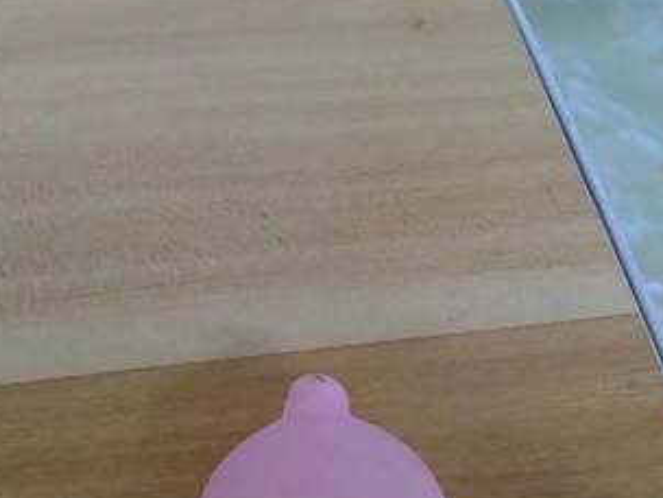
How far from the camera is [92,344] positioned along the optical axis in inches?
4.82

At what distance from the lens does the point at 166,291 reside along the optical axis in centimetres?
12.9

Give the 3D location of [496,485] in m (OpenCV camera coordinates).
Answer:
(0.023, 0.032, 0.113)

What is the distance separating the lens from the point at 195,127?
151mm

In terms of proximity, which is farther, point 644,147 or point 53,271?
point 644,147

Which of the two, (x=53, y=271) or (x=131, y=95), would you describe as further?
(x=131, y=95)

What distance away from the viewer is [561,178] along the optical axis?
0.15 metres

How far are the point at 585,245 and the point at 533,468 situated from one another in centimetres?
4.2

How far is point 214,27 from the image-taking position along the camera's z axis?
168 millimetres

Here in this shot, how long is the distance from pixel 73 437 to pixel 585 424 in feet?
0.24

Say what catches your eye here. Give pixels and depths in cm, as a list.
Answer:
- white-framed two-tier shelf (29, 116): 14.9 cm

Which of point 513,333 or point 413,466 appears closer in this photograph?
point 413,466

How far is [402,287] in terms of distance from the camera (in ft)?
0.43

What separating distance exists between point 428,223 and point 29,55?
3.11 inches

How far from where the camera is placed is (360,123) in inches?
6.07

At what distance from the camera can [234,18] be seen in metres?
0.17

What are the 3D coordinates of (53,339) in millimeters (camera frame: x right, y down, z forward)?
(-40, 13, 122)

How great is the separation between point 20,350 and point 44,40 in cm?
6.7
